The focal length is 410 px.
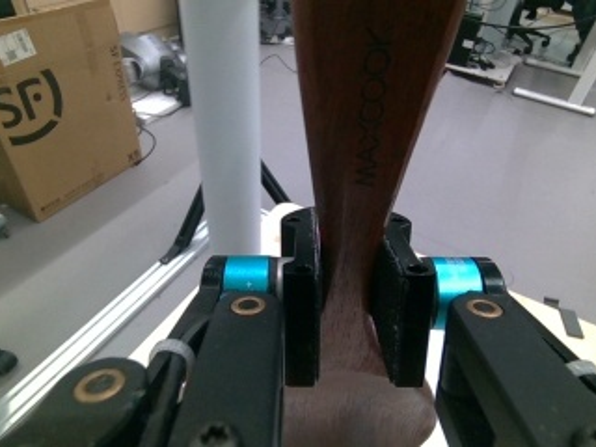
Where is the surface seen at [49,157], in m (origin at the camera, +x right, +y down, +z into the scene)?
(-0.858, -0.228, 1.398)

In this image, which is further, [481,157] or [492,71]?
[492,71]

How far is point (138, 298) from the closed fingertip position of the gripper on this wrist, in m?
1.227

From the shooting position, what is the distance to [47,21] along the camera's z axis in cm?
121.9

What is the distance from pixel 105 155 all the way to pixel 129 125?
0.159 metres

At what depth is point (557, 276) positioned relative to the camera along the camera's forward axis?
1.393m

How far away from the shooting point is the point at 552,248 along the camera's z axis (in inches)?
59.13

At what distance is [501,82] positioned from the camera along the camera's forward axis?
2667mm

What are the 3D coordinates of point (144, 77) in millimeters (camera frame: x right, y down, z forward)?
(-812, -773, 2140)

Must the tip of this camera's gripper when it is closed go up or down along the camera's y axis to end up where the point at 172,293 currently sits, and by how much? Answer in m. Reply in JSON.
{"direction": "down", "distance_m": 0.208}

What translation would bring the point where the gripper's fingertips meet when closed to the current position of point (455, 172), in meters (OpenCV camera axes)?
(0.718, -0.245, 1.747)

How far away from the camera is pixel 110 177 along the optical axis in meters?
1.674

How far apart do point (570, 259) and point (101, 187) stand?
5.974 ft

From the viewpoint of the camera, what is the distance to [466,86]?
2665 millimetres

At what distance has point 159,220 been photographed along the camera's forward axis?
1.505 meters

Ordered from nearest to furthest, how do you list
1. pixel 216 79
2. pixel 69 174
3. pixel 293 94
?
pixel 216 79, pixel 69 174, pixel 293 94

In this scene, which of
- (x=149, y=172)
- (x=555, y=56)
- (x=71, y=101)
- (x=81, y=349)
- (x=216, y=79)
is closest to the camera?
(x=216, y=79)

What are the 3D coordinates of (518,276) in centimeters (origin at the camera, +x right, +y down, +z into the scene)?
(76.4, 18.4, 138.3)

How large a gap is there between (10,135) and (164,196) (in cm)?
53.7

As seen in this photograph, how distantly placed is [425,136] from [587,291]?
106.3cm

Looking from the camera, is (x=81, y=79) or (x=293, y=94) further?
(x=293, y=94)

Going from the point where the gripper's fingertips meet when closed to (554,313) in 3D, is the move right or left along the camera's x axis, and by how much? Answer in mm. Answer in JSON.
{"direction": "right", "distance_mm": 335}

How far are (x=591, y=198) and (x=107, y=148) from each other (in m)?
2.076

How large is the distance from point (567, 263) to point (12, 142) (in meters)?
1.922

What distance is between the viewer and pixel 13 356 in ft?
3.453

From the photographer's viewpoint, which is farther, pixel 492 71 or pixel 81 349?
pixel 492 71

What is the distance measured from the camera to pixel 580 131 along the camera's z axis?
2272mm
